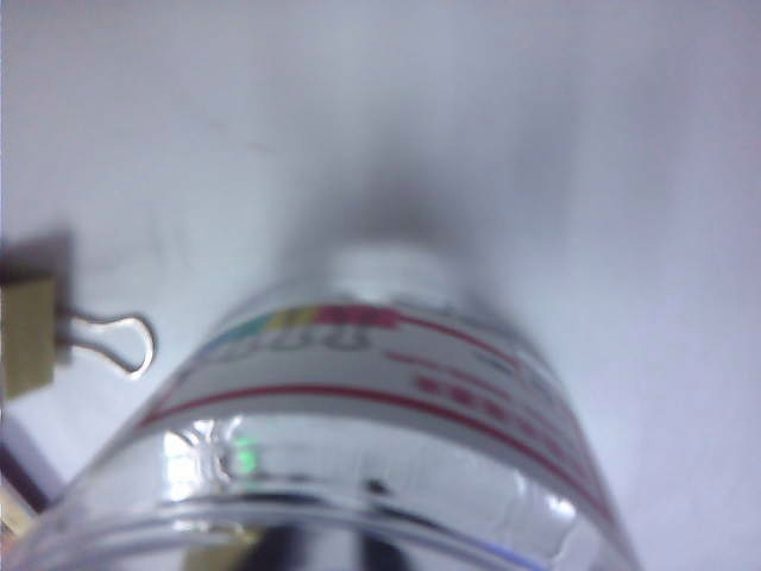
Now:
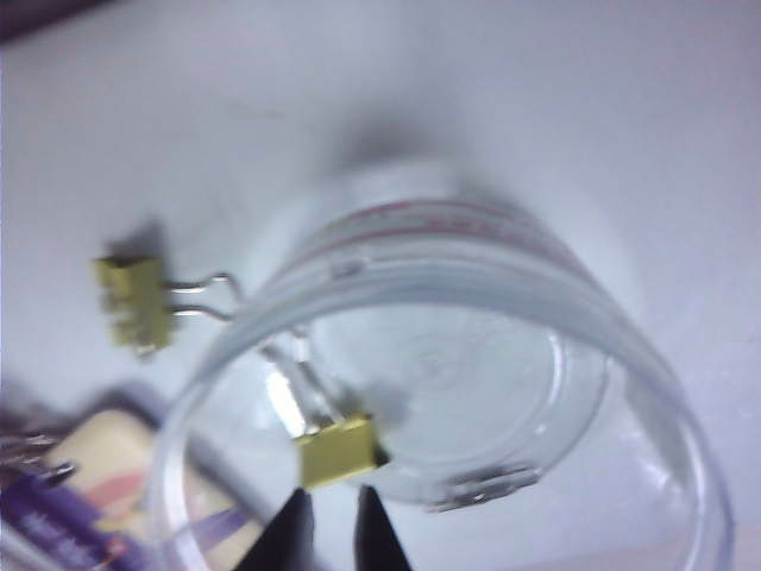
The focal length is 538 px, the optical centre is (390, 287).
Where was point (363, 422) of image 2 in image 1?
hidden
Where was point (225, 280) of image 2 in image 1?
[138, 323]
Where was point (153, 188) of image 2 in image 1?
[75, 193]
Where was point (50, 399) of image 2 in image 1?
out of view
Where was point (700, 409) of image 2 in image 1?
out of view
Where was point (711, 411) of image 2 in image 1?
out of view
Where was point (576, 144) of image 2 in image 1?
[610, 290]
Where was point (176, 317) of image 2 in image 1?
[69, 351]
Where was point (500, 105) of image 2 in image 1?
[535, 220]
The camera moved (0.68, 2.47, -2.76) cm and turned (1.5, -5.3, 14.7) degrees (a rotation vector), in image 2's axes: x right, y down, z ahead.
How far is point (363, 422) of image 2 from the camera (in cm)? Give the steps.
Match in image 1: hidden, so can't triangulate
Depth by eye ≈ 15.2 cm
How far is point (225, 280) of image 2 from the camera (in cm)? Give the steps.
Match in image 1: (138, 323)
Lens distortion: small
Without the rotation = (138, 323) rotated by (-1.5, 5.3, -14.7) degrees = (213, 390)
Disparity in y = 390 - 280 = 110 px
Pixels from centre = 390 - 287 = 103 px
Depth = (focal length · move down - pixels from centre · move ahead) / disparity = (538 · 2.47 - 103 · (-2.76)) / 110 = (1328.86 - (-284.28)) / 110 = 1613.14 / 110 = 14.7 cm
